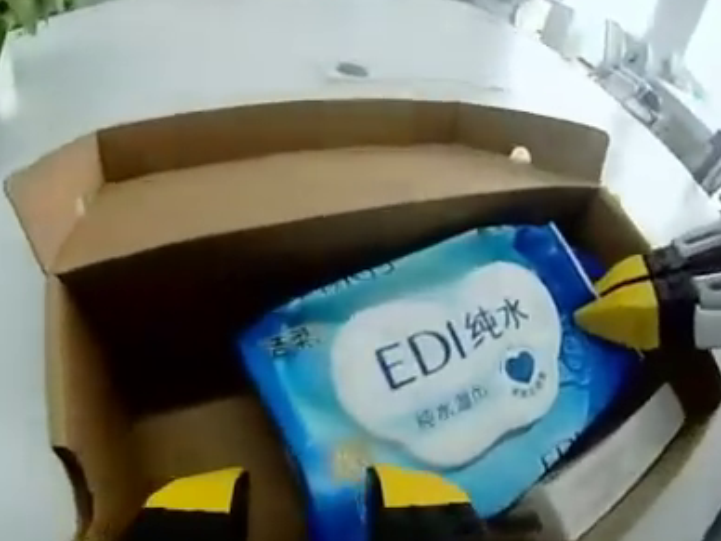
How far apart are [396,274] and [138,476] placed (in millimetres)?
144

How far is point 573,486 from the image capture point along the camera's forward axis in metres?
0.121

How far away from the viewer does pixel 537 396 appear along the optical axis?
6.00 inches

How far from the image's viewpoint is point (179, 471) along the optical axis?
5.86 inches

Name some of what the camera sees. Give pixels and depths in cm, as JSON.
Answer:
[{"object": "open shoe box", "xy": [313, 188], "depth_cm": 17.3}, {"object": "blue wipes pack", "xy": [443, 365], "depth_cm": 15.0}]

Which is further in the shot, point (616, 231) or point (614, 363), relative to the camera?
point (616, 231)

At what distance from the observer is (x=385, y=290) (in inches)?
6.43

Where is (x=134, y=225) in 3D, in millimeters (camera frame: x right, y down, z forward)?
(-91, -19, 140)

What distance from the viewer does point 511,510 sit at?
132 millimetres

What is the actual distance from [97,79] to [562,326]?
52.4cm

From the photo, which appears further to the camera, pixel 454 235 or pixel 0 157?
pixel 0 157

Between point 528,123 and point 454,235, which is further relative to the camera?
point 528,123

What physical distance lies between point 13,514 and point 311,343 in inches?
7.17

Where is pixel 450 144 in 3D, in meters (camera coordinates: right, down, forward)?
(0.081, -0.111, 0.329)

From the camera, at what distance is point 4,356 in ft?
0.512

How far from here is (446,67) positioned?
0.512 m

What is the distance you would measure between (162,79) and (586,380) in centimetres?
47.2

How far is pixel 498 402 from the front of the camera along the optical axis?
0.483ft
